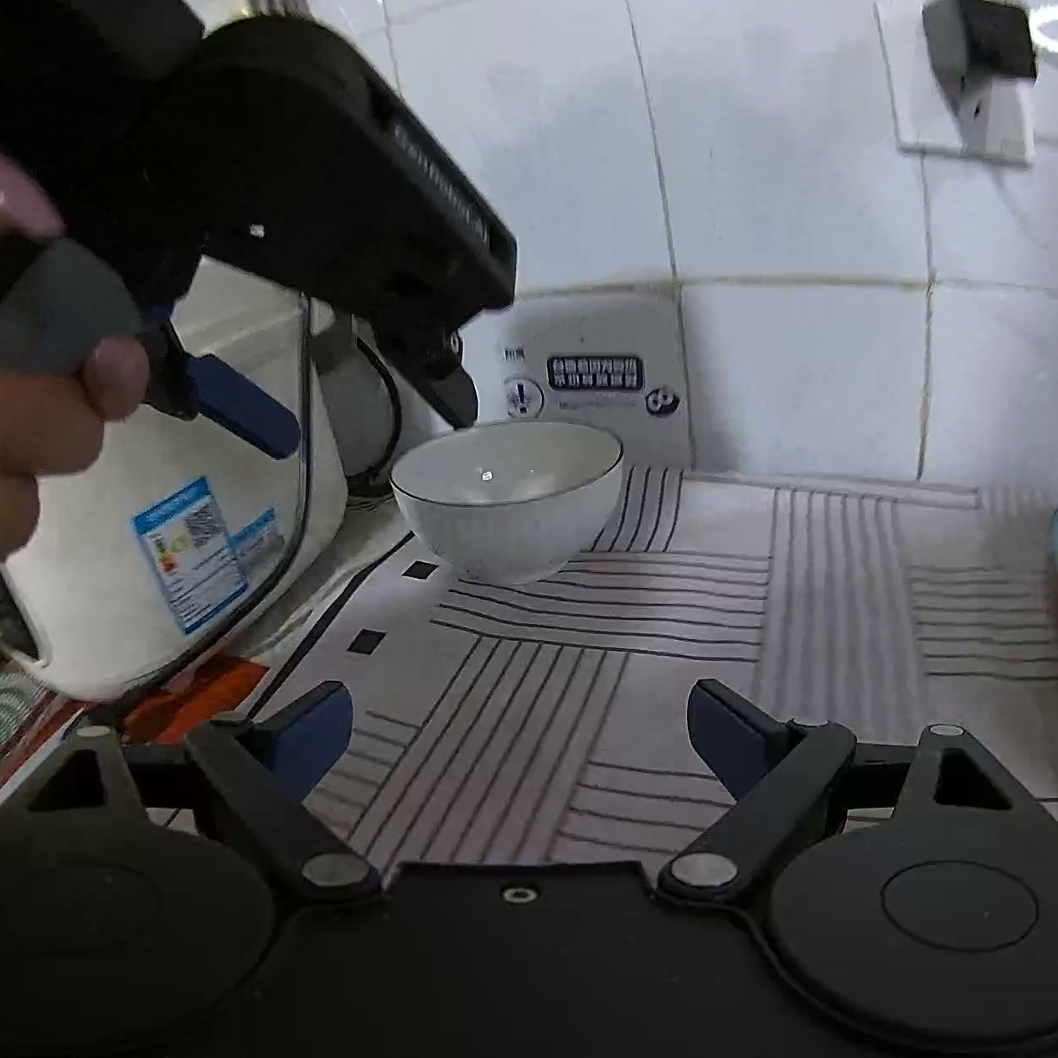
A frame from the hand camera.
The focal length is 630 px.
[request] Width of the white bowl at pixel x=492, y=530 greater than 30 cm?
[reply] no
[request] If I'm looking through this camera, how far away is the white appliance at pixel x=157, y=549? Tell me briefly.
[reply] Roughly 26.8 cm from the viewpoint.
